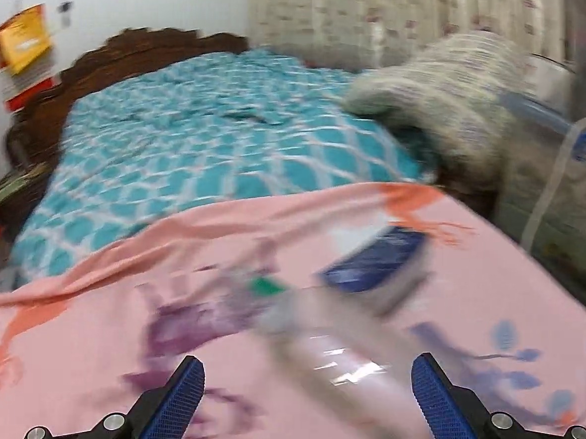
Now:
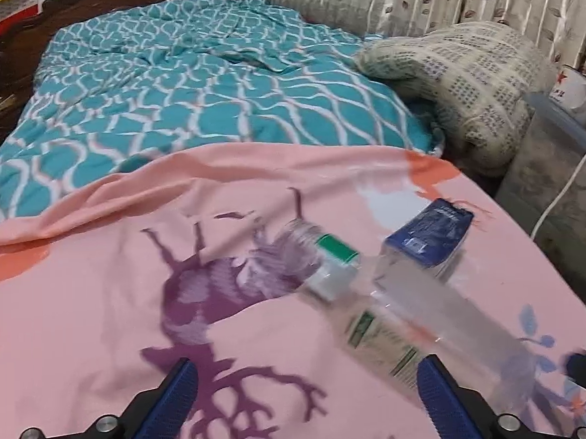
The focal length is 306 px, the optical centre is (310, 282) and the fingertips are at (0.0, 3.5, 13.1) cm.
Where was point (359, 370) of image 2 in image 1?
[292, 392]
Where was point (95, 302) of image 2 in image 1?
[98, 341]
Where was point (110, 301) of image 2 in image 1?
[107, 341]
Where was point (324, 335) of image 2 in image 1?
[267, 362]
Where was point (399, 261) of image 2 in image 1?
[315, 295]
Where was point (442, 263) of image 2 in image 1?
[379, 290]
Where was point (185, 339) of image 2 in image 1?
[160, 367]
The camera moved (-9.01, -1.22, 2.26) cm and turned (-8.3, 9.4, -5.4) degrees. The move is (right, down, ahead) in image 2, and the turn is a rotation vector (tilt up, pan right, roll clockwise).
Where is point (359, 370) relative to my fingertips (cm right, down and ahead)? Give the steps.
In image 1: (292, 392)
Lens distortion: small
With the camera's turn undone = (292, 392) rotated by (8.3, -9.4, 5.4) degrees = (234, 342)
Parallax in x = 234 - 359 = -125 px
Pixels from centre = 234 - 310 = -76 px
Depth = (focal length · move right - pixels from centre · move ahead) / parallax = (306 · (-9.01) - (-76) · 2.26) / (-125) = (-2757.06 - (-171.76)) / (-125) = -2585.3 / (-125) = 20.7 cm
Right of the camera ≈ 3.5 cm
Down from the camera ≈ 6.2 cm
From the fingertips = (right, down, depth) - fingertips = (3.5, 6.2, 20.7) - (0.0, 3.5, 13.1) = (3.5, 2.7, 7.6) cm
Would the fingertips close on that exact spot? no
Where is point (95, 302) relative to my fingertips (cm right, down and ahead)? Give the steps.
In image 1: (98, 341)
Lens distortion: too large to triangulate
Depth by eye ≈ 20.1 cm
Right of the camera ≈ -17.2 cm
Down from the camera ≈ 1.6 cm
From the fingertips = (right, down, depth) - fingertips = (-17.2, 1.6, 20.1) - (0.0, 3.5, 13.1) = (-17.2, -1.9, 7.0) cm
Would the fingertips close on that exact spot? no
